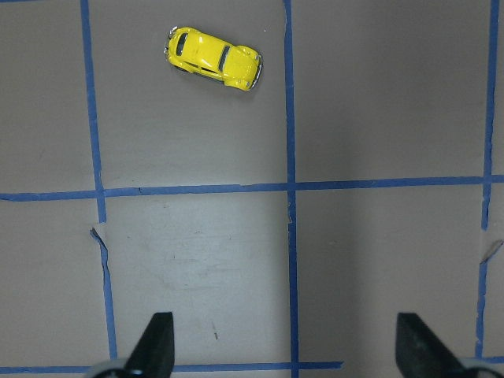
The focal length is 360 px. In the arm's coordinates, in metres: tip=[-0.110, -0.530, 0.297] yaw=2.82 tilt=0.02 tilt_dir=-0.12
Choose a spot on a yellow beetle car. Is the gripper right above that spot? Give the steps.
Yellow beetle car: at (213, 59)
Where the gripper would land: (269, 209)
Offset right in the picture ≈ -0.064 m
Offset up in the picture ≈ 0.177 m
Picture right, in the arm's axes = (cos(yaw), sin(yaw)) = (cos(2.82), sin(2.82)) = (-0.949, 0.316)
Picture up, in the arm's axes = (-sin(yaw), cos(yaw)) = (-0.316, -0.949)
Move = offset right * picture right + offset up * picture up = -0.064 * (-0.949, 0.316) + 0.177 * (-0.316, -0.949) = (0.005, -0.188) m
Goal = tip + move = (-0.110, -0.530) + (0.005, -0.188) = (-0.105, -0.718) m
Distance to move = sqrt(0.005^2 + (-0.188)^2) = 0.188 m
Lined up (within 0.02 m)? 0.188 >= 0.02, so no
